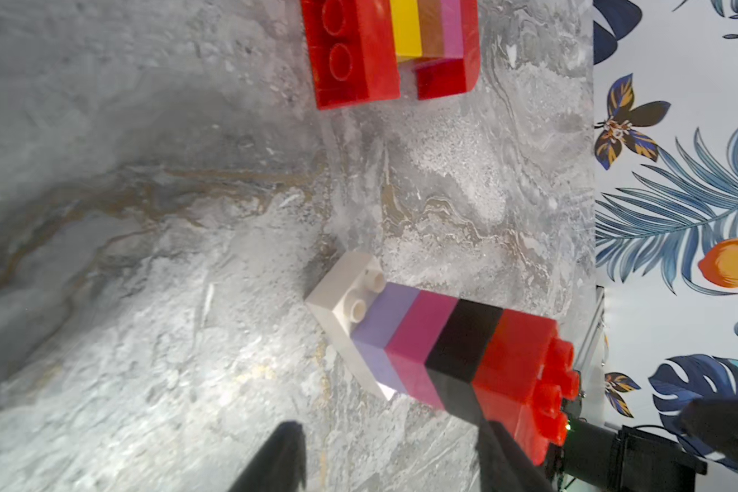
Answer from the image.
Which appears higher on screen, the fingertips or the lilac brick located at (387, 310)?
the lilac brick located at (387, 310)

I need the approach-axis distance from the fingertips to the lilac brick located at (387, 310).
67 mm

